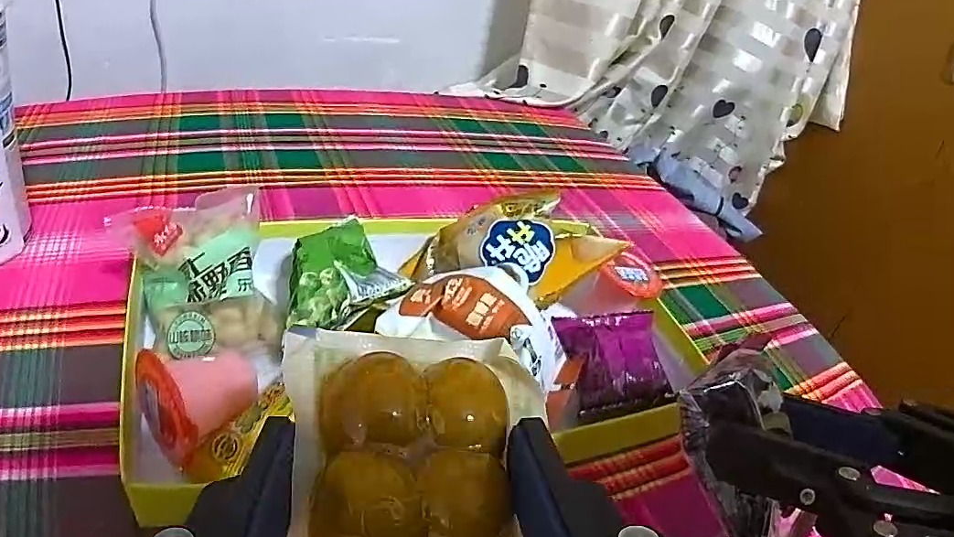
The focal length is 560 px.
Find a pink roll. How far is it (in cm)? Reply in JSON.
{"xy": [201, 398], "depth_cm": 20.0}
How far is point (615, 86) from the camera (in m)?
0.804
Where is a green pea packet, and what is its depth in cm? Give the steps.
Location: (337, 272)
Edges: (291, 271), (405, 277)
Size in the image = √((405 − 291)² + (277 − 271)²) = 114 px
Real size ≈ 5.2 cm
Distance = focal length × real size ÷ size in the image = 560 × 5.2 ÷ 114 = 25.5 cm
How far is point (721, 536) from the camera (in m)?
0.223
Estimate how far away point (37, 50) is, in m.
0.574
